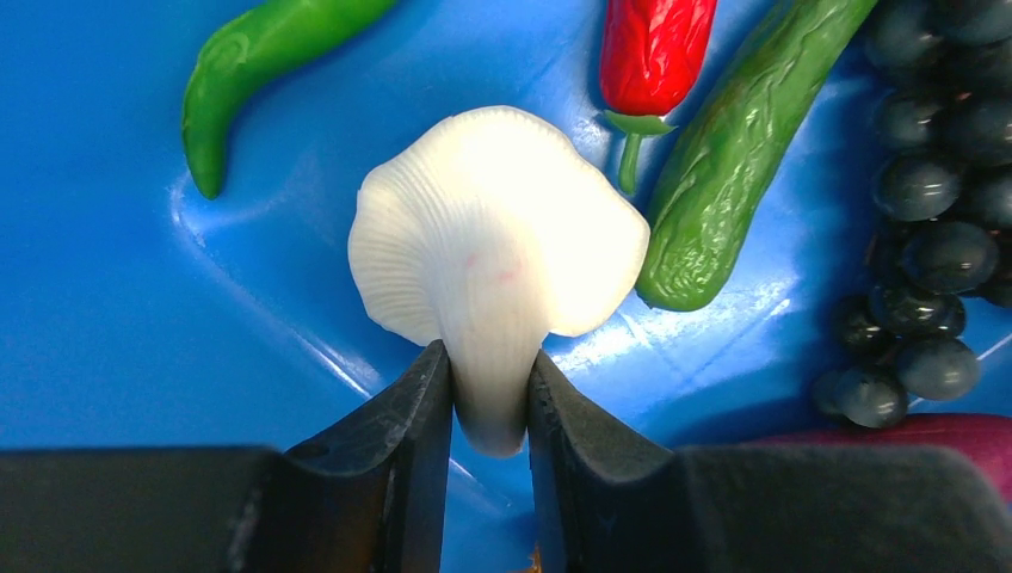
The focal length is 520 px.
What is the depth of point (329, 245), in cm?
17.2
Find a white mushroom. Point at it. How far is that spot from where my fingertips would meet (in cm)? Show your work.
Where the fingertips would meet: at (489, 357), depth ≈ 14.9 cm
White mushroom: at (501, 239), depth ≈ 12.9 cm
Ahead = object depth − fingertip depth = 12.9 − 14.9 = -2.0 cm
Right of the fingertips ≈ 0.3 cm
Down from the fingertips ≈ -3.2 cm
Straight-line distance = √(ahead² + right² + down²) = √((-2.0)² + 0.3² + (-3.2)²) = 3.8 cm
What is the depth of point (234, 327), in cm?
17.0
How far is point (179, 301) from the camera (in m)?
0.16
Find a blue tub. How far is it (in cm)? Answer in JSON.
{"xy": [119, 299], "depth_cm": 14.5}
